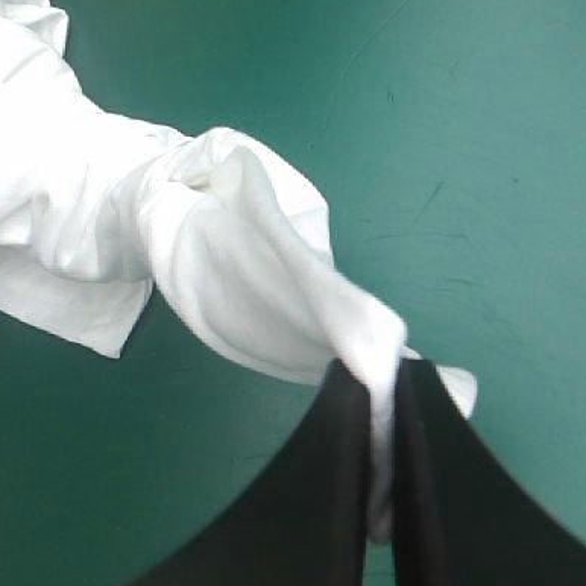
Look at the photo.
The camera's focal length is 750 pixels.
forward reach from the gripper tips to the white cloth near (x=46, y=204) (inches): 6
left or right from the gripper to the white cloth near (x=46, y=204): left
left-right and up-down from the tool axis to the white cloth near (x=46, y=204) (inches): left 5; down 1
